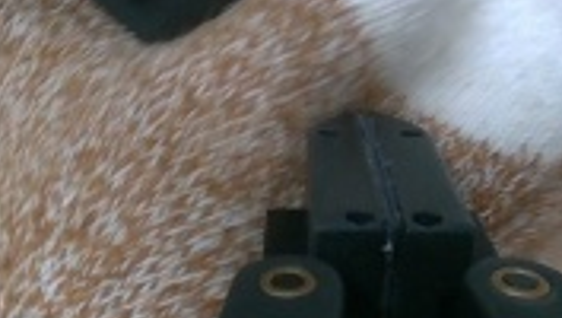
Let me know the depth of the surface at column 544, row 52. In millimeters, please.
123 mm.
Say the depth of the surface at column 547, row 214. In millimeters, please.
130 mm.
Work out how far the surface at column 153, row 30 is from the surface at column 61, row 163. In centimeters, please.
2.9 cm.
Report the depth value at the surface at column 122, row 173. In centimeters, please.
12.2 cm.
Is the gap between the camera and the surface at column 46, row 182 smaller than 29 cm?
Yep.
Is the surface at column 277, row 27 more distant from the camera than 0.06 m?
Yep.
